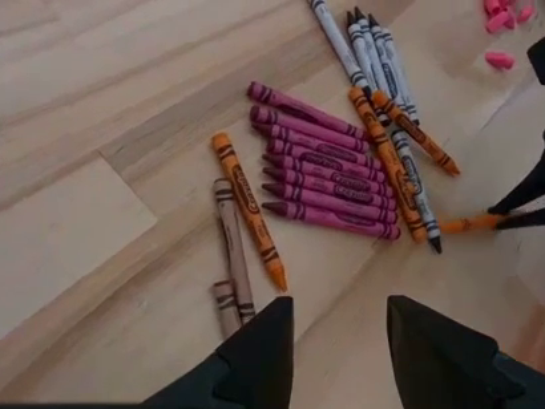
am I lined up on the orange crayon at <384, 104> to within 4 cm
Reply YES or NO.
NO
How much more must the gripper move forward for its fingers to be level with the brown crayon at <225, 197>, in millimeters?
Approx. 127 mm
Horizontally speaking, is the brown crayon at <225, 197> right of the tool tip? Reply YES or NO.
NO
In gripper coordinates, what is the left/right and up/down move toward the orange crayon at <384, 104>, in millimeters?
Right 43 mm; up 44 mm
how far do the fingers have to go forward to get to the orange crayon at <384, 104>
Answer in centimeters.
Approx. 21.2 cm
